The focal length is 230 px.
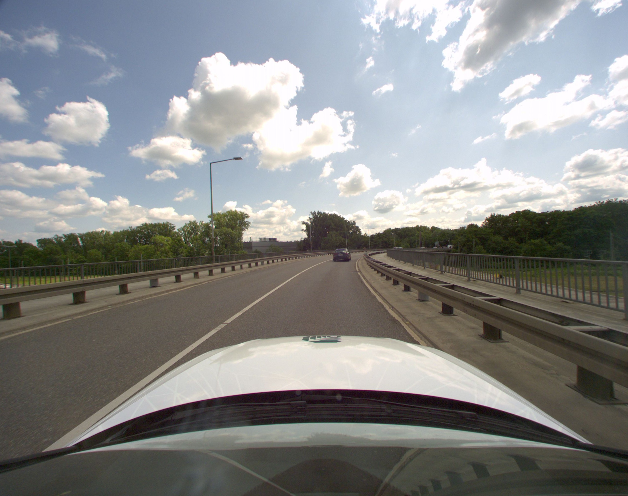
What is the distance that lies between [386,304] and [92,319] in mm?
6894

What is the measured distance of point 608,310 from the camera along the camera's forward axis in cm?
457

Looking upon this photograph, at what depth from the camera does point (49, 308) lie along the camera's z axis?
5.88 m

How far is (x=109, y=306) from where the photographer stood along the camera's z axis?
6225mm

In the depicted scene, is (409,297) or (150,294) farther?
(150,294)

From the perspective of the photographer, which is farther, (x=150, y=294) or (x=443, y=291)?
(x=150, y=294)

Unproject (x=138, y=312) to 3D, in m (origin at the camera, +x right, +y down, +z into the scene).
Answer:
(-4.41, 1.60, 5.75)

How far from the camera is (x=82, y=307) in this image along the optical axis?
6.01m

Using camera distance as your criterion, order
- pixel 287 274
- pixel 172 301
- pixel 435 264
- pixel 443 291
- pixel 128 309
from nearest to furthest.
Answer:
pixel 443 291
pixel 128 309
pixel 172 301
pixel 435 264
pixel 287 274

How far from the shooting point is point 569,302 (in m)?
5.23

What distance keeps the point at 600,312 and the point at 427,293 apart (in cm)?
310

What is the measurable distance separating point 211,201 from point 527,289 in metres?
19.5

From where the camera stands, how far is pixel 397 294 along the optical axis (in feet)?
23.4

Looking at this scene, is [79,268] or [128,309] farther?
[79,268]

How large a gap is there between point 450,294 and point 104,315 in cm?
746

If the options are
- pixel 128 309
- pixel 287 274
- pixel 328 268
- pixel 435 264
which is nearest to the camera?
pixel 128 309

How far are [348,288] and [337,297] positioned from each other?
1.68m

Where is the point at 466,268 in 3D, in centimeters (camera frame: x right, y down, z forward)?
(564, 81, 893)

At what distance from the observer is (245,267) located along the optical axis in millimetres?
19207

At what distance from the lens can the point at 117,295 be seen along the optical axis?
7548 mm

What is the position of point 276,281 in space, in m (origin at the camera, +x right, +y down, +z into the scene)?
(-1.93, 1.59, 10.74)

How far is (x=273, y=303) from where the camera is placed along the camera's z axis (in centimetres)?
659

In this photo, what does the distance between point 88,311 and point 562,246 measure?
114 m
